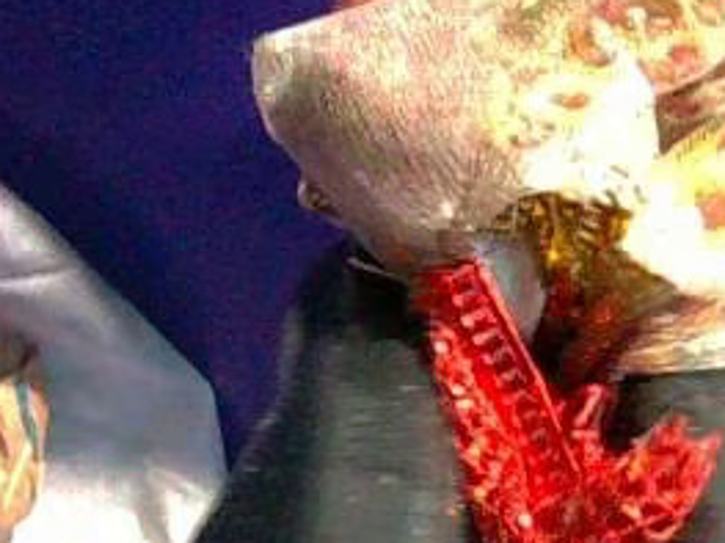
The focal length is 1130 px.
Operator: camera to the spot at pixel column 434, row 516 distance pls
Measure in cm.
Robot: about 6.3 centimetres
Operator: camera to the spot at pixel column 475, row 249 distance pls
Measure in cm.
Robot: about 7.2 centimetres
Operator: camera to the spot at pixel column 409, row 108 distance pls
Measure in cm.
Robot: about 6.9 centimetres
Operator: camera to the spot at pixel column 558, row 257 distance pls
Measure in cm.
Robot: about 7.2 centimetres
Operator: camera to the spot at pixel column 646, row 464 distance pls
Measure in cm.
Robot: about 6.6 centimetres
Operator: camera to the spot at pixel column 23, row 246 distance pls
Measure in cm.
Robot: about 30.1 centimetres
